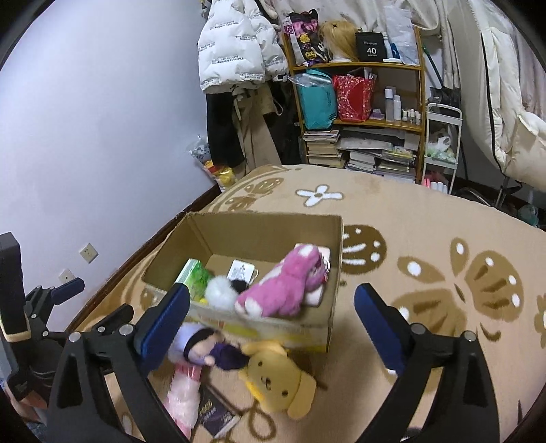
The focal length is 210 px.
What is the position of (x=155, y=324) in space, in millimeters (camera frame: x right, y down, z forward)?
(-47, 40, 69)

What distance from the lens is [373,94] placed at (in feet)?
3.00

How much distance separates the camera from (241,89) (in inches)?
36.24

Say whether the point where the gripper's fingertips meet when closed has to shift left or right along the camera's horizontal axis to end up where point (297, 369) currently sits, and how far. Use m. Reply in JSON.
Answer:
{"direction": "right", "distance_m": 0.027}

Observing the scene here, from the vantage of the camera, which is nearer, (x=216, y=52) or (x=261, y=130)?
(x=216, y=52)

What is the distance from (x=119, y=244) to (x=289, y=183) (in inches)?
40.80

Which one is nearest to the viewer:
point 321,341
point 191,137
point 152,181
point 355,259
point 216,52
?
point 321,341

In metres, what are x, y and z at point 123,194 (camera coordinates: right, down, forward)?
(-0.817, -0.176, 0.935)

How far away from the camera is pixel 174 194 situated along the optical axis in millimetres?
1217

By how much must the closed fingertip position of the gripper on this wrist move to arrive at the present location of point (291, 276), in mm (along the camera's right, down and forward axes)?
(18, 13, 76)

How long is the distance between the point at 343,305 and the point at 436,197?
37.8 centimetres

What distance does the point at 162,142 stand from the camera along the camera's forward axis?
3.414 feet

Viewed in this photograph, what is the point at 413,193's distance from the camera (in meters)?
0.43

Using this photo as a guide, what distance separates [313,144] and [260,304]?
111.2 centimetres

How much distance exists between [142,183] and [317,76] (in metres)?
1.10

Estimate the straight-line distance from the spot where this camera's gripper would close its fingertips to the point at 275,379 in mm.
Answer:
143

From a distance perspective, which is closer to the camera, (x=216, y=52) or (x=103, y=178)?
(x=216, y=52)

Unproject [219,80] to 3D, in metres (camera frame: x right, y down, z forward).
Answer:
(-0.221, -0.617, 0.714)

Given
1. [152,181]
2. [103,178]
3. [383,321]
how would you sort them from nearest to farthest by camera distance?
[383,321]
[103,178]
[152,181]

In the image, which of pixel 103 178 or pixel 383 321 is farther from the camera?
pixel 103 178

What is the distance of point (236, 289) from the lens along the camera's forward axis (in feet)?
0.99

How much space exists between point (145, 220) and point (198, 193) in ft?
1.36

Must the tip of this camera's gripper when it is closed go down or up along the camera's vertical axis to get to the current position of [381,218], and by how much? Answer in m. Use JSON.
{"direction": "up", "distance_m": 0.051}

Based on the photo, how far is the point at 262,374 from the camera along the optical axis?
193 mm

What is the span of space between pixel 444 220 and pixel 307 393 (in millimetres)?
417

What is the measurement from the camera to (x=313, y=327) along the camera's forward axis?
0.532 feet

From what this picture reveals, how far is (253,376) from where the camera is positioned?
197mm
